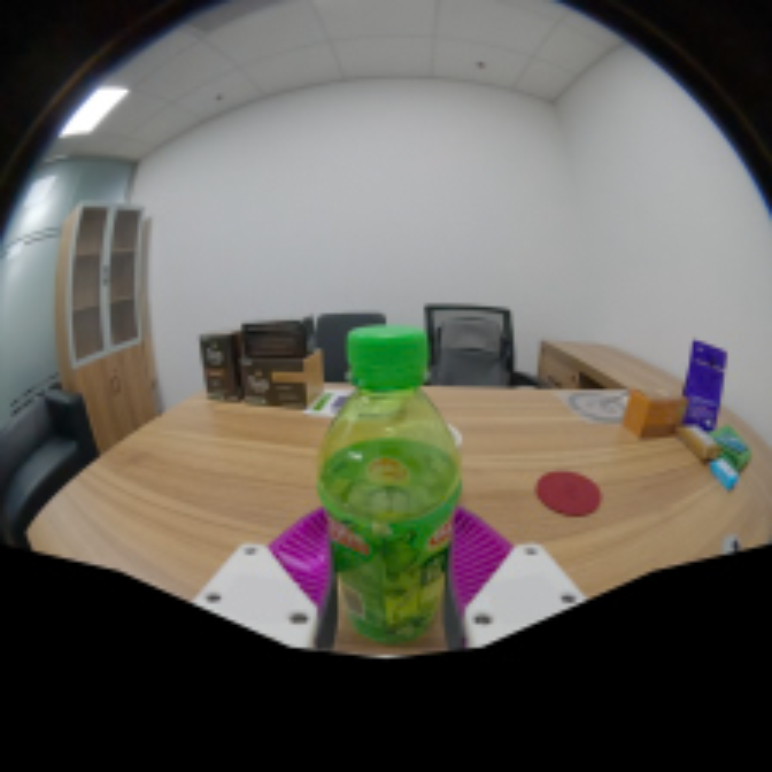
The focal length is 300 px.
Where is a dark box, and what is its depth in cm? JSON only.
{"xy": [222, 353], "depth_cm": 55.5}
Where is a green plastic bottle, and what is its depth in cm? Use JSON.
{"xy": [391, 470], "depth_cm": 9.1}
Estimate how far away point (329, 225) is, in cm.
153.3
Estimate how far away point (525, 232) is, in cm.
143.5
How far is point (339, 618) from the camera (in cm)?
16.8
